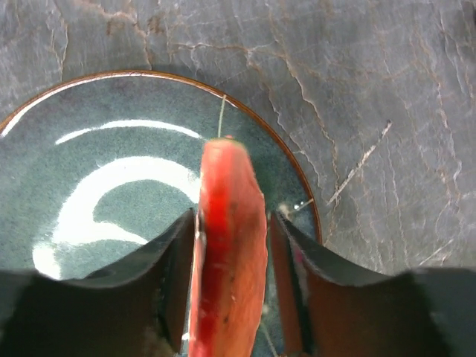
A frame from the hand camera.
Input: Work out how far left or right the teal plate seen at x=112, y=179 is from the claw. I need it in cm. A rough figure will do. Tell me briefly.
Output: Estimate: 7 cm to the left.
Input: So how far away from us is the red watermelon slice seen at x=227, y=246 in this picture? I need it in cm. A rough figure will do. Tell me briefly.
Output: About 13 cm from the camera.
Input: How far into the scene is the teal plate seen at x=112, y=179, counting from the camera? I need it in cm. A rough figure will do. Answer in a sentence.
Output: I'd estimate 18 cm.
